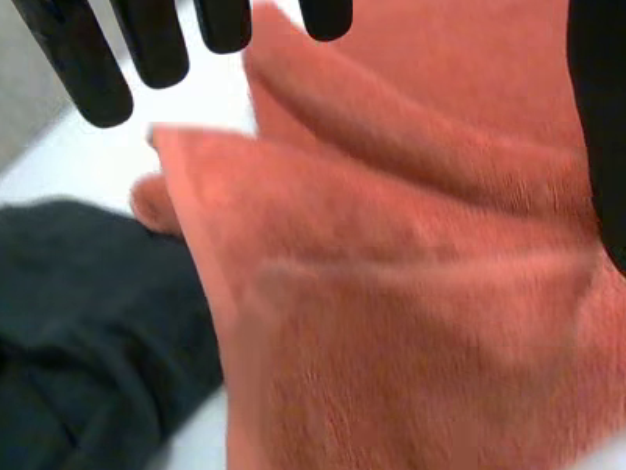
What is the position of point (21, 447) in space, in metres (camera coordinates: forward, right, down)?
(0.265, -0.125, 0.091)

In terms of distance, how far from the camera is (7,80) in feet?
1.953

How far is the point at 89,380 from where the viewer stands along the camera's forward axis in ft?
0.928

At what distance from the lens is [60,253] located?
401 mm

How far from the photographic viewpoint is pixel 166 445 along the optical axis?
26.6 centimetres

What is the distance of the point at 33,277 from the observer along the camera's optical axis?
391 mm

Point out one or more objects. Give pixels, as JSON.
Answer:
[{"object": "towel", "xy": [453, 314]}]

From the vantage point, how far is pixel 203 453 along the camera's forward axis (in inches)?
10.10

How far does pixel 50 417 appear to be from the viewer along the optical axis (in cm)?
27.2

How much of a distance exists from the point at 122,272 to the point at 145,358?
0.308 ft

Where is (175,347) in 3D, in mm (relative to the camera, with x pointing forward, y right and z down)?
(285, -63, 52)

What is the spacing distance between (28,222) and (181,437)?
0.242 meters

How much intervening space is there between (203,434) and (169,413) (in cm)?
1.9

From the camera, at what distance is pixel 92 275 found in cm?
37.0
